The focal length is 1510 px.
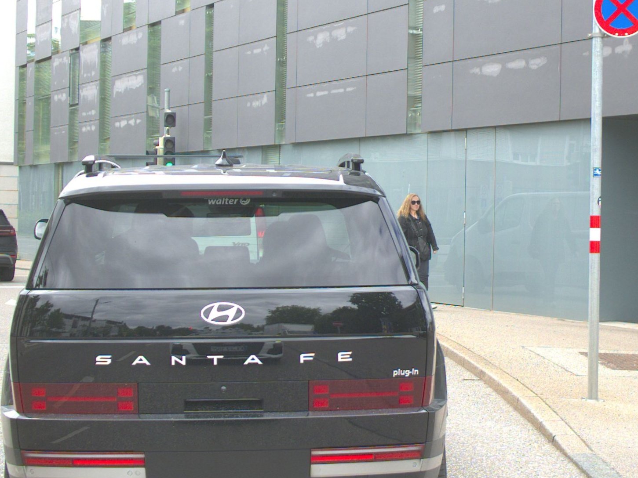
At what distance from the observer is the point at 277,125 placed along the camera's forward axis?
3045 centimetres

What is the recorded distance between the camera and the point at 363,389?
5.80m

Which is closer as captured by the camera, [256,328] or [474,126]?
[256,328]

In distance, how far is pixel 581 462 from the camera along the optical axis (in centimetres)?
888

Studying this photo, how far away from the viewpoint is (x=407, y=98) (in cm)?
2536

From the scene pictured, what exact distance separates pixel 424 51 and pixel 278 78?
6.09 meters

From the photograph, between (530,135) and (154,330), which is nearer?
(154,330)

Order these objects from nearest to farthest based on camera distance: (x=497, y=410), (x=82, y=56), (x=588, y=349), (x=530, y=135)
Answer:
(x=497, y=410) < (x=588, y=349) < (x=530, y=135) < (x=82, y=56)

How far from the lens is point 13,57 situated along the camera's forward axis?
55.3 m

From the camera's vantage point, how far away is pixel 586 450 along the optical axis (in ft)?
30.1

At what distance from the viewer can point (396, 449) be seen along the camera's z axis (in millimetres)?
5721

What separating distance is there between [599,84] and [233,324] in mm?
15312

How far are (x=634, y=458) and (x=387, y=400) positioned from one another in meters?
3.65

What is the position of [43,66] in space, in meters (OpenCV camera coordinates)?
(-8.71, -5.43, 47.75)

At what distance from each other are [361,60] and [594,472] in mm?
18970

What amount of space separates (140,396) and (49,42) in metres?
42.6

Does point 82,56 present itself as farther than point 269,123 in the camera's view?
Yes

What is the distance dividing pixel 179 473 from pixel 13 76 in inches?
2013

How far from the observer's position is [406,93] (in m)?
25.2

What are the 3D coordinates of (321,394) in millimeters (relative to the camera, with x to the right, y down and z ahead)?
(9, 586, 5707)

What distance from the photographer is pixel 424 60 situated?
81.9 ft

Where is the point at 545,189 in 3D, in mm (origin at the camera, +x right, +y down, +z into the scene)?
(3273, -714, 21775)

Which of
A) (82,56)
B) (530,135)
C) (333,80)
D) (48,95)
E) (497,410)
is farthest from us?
(48,95)
